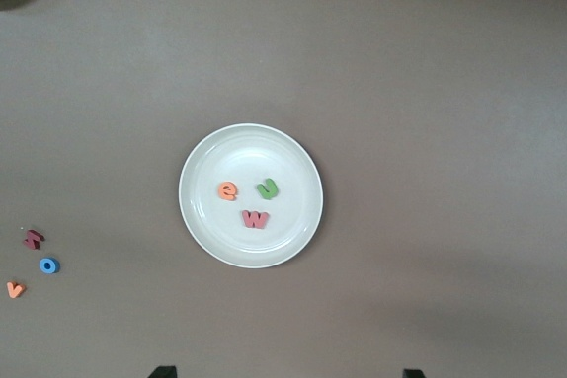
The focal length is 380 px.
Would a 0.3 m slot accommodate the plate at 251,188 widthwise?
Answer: Yes
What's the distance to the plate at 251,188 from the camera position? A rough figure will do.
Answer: 54 cm from the camera.
